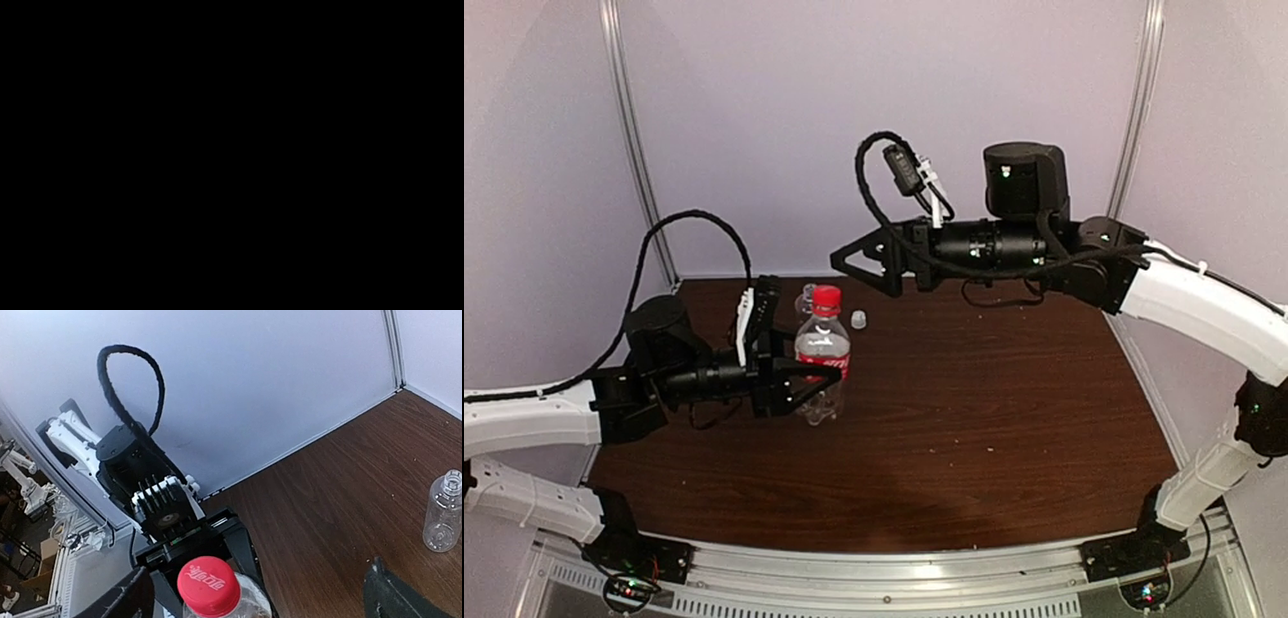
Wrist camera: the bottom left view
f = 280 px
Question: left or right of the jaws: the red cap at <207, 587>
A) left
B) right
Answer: A) left

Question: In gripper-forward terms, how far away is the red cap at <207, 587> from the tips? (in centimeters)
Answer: 2.0cm

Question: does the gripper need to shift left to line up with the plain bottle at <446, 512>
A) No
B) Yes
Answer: A) No

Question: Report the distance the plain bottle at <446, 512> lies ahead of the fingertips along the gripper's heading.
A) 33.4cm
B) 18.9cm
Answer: B) 18.9cm

